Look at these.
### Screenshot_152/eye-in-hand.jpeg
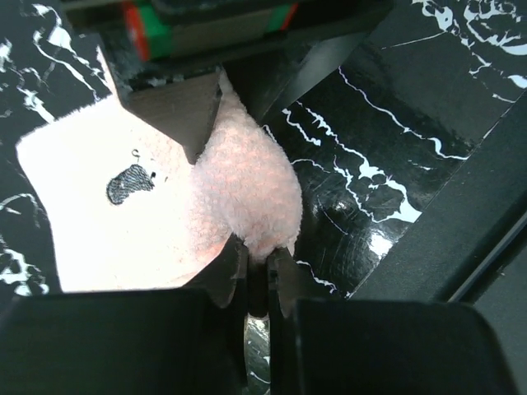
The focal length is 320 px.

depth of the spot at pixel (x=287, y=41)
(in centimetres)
6.7 centimetres.
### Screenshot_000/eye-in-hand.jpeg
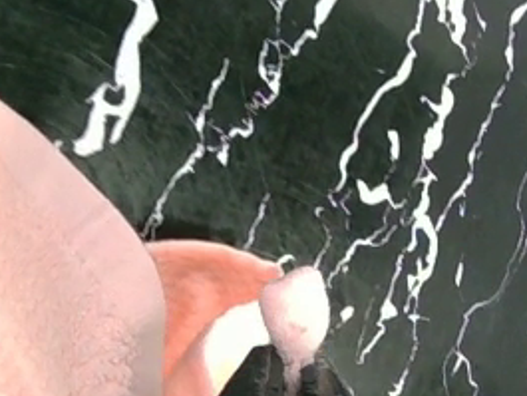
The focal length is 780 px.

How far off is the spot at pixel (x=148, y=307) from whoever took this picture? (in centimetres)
23.5 centimetres.
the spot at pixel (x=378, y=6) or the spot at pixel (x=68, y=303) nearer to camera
The spot at pixel (x=68, y=303).
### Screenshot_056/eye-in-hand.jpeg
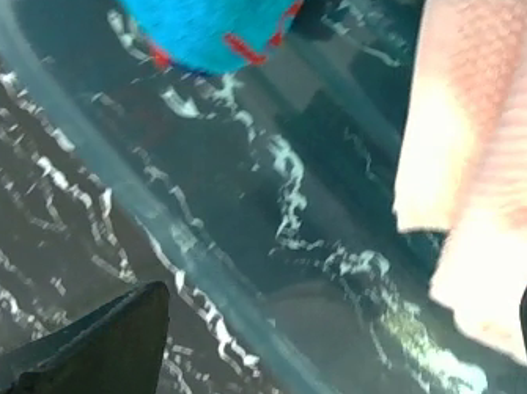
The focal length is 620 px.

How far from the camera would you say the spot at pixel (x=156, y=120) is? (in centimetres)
38.2 centimetres.
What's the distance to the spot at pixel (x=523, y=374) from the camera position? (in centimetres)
29.7 centimetres.
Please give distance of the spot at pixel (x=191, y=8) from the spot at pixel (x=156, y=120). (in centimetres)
14.2 centimetres.
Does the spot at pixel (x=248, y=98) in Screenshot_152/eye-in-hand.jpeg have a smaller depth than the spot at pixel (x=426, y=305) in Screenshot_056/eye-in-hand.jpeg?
Yep.
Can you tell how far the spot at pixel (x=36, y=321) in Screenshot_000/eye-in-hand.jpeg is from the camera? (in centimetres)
22.1 centimetres.
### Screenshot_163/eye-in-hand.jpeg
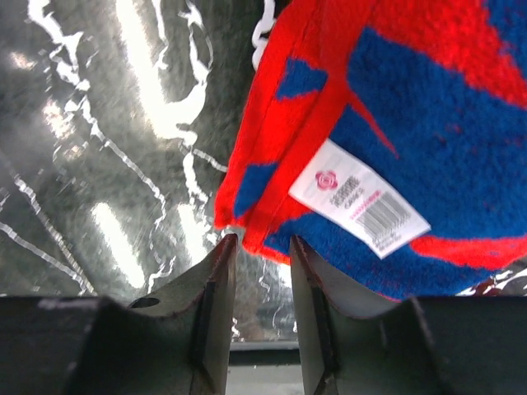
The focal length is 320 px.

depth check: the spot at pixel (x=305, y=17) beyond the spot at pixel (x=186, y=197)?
Nope.
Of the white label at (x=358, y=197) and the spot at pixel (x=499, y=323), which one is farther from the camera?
The white label at (x=358, y=197).
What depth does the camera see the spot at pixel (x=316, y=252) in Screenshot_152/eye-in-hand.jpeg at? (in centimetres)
17.1 centimetres.
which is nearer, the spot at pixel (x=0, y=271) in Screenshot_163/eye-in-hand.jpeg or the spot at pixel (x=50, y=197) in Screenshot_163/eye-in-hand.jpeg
The spot at pixel (x=50, y=197) in Screenshot_163/eye-in-hand.jpeg.
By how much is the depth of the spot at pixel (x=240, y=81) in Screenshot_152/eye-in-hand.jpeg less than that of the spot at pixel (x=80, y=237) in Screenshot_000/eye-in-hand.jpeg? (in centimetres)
9.8 centimetres.
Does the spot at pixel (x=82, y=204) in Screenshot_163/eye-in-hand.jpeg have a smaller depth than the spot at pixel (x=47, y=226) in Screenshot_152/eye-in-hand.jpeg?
Yep.
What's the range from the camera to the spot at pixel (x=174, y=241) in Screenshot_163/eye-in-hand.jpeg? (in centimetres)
16.6 centimetres.
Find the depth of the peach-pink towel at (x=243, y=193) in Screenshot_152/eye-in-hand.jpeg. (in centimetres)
10.8 centimetres.
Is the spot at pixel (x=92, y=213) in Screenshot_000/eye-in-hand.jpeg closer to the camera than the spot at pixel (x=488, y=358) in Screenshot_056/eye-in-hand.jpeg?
Yep.
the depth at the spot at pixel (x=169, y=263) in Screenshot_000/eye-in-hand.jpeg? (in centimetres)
24.8 centimetres.
